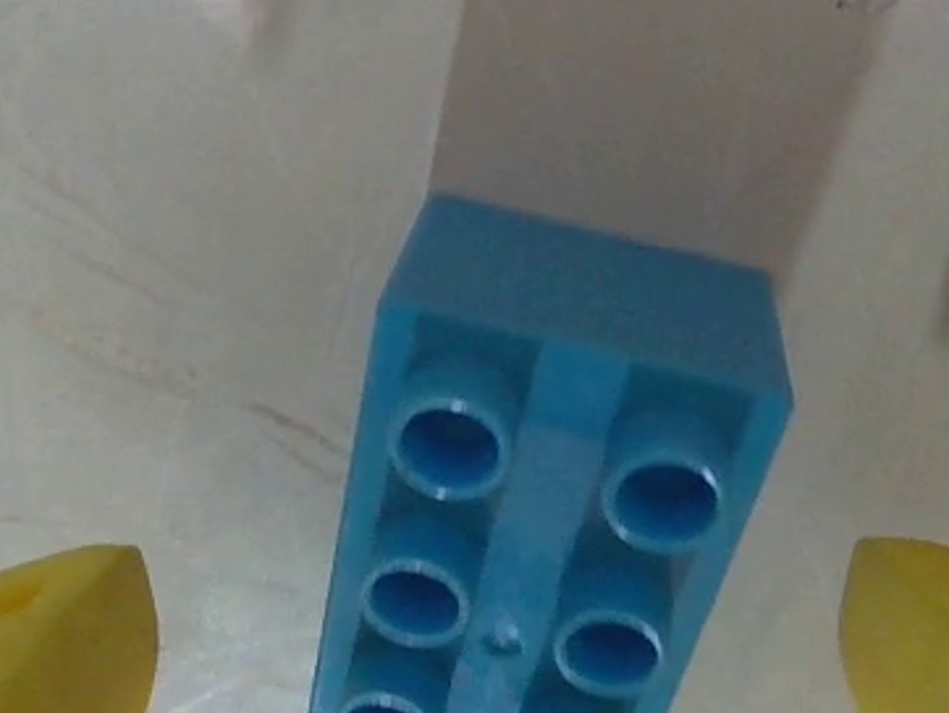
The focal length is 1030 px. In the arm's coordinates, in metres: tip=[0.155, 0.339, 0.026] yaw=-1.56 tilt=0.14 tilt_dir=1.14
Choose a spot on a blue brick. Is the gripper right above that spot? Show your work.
Blue brick: at (580, 399)
Going straight down, the gripper lands at: (494, 596)
Offset right in the picture ≈ 0.007 m
Offset up in the picture ≈ 0.025 m
Picture right, in the arm's axes = (cos(yaw), sin(yaw)) = (cos(-1.56), sin(-1.56)) = (0.011, -1.000)
Picture up, in the arm's axes = (-sin(yaw), cos(yaw)) = (1.000, 0.011)
Move = offset right × picture right + offset up × picture up = 0.007 × (0.011, -1.000) + 0.025 × (1.000, 0.011) = (0.025, -0.007) m
Target = tip + move = (0.155, 0.339) + (0.025, -0.007) = (0.180, 0.332) m
Distance to move = √(0.025² + (-0.007)²) = 0.026 m
Lined up (within 0.02 m)? 0.026 ≥ 0.02, so no
